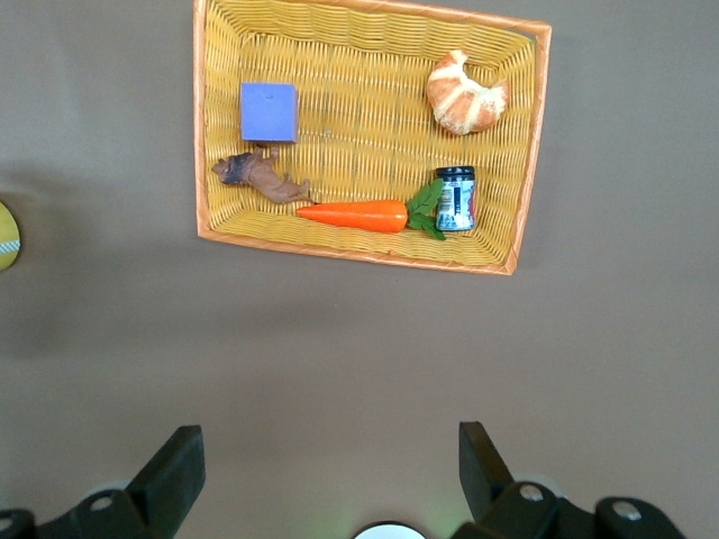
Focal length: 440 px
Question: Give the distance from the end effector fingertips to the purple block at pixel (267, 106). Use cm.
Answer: Right now, the purple block at pixel (267, 106) is 42.6 cm from the gripper tips.

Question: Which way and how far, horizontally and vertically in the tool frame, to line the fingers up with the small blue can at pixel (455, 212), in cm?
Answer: To center the small blue can at pixel (455, 212) on the tool axis, the gripper moves 13.0 cm to the right and 8.8 cm up.

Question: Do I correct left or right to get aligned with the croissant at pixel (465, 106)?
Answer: To reach the croissant at pixel (465, 106), the hand has to go right.

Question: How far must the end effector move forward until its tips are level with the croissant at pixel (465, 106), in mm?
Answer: The forward distance from the fingertips along the gripper's axis to the croissant at pixel (465, 106) is 370 mm.

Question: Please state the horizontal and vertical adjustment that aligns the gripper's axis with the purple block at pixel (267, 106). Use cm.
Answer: Aligning the claw with the purple block at pixel (267, 106) in the gripper's frame takes 9.4 cm to the left and 20.9 cm up.

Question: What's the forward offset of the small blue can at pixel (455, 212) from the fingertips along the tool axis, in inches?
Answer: The along-axis distance from the fingertips to the small blue can at pixel (455, 212) works out to 15.2 in.

